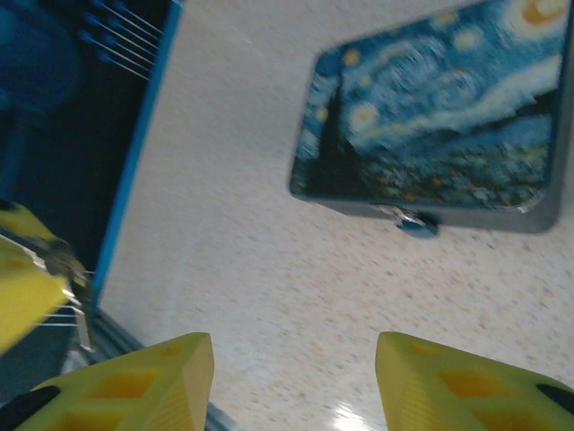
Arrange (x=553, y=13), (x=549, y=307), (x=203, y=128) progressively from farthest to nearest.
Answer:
(x=203, y=128)
(x=549, y=307)
(x=553, y=13)

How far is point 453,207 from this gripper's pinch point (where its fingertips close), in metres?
0.14

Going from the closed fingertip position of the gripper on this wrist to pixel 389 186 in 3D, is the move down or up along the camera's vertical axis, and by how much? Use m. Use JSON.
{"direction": "up", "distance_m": 0.055}

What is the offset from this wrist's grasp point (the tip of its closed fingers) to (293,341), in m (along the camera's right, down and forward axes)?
(0.004, 0.083, 0.244)

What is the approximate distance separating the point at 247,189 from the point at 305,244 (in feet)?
0.40

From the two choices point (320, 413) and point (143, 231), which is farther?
point (143, 231)

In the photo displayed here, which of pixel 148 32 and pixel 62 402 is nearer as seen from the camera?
pixel 62 402

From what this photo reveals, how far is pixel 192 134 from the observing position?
0.56 m

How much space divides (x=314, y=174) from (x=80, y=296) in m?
0.18

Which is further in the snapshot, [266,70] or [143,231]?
[143,231]

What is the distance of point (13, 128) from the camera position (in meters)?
0.61

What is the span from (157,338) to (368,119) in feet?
1.39

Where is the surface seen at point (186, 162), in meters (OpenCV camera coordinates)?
(-0.162, -0.089, 0.557)

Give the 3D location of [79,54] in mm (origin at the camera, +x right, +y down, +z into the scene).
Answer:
(-399, -315, 664)

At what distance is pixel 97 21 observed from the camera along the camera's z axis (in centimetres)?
68.0

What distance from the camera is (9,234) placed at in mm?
125

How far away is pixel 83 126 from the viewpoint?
0.68 metres

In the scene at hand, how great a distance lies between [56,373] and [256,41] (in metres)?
0.73

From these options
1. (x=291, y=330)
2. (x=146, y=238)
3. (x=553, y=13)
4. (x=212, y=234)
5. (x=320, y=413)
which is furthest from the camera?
(x=146, y=238)

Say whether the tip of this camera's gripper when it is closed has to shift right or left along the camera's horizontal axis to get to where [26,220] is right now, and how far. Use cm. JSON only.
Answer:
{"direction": "left", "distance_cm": 10.4}

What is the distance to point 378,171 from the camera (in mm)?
230

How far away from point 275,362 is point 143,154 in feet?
1.66

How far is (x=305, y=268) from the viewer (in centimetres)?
34.8

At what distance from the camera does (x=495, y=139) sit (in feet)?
0.61

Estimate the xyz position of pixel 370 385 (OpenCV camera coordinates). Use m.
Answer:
(0.066, 0.132, 0.277)

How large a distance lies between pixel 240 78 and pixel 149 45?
0.38 meters

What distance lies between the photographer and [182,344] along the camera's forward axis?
0.08 metres
